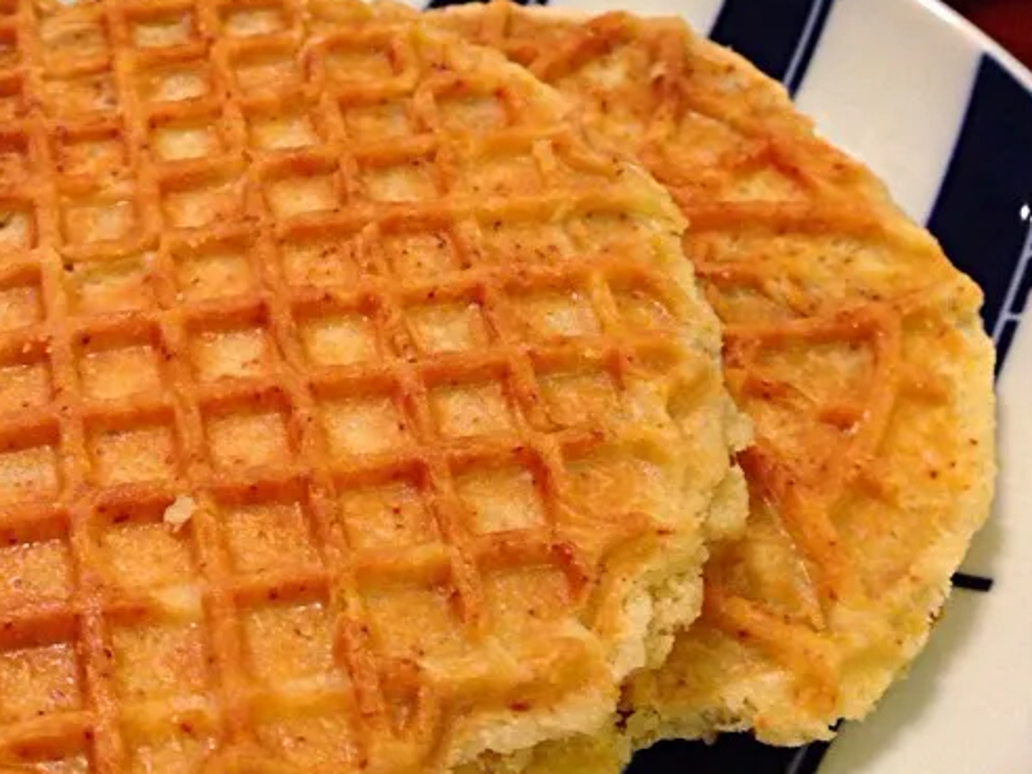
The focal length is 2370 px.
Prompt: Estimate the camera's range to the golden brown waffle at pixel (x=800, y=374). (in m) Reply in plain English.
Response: I'd estimate 0.305 metres.

